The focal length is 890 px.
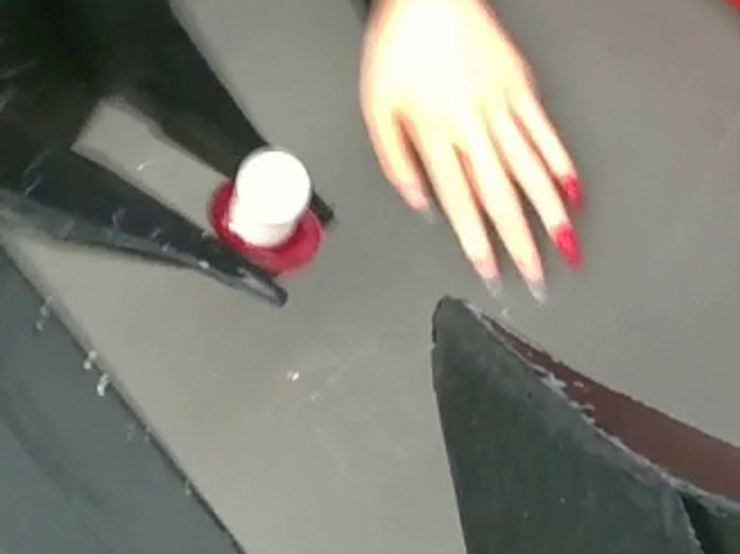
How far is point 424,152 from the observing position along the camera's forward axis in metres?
0.483

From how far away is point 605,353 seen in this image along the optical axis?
49.1 cm

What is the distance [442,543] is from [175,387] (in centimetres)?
16.7

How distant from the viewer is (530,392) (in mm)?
108

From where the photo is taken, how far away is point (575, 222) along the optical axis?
500mm

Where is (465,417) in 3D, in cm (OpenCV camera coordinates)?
(1.3, 2.0, 13.4)

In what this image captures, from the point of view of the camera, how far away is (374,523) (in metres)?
0.489

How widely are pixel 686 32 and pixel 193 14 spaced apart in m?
0.285

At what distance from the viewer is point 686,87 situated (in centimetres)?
50.5

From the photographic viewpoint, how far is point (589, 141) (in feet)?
1.657

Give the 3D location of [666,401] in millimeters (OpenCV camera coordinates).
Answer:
(148, 62, 486)

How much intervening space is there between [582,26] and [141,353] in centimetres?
31.5

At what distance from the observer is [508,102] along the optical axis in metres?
0.479

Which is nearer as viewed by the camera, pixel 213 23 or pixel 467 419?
pixel 467 419

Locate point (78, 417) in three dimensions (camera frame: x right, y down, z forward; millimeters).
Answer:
(-169, 82, 504)

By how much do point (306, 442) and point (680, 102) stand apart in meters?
0.275

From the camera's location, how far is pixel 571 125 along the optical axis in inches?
19.95

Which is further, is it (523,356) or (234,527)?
(234,527)

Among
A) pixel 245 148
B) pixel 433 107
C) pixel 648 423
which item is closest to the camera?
pixel 648 423

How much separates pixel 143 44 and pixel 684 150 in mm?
373

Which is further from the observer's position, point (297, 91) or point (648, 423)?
point (297, 91)

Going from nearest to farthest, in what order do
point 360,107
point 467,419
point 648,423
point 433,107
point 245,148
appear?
point 648,423, point 467,419, point 245,148, point 433,107, point 360,107

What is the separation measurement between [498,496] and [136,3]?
134 mm
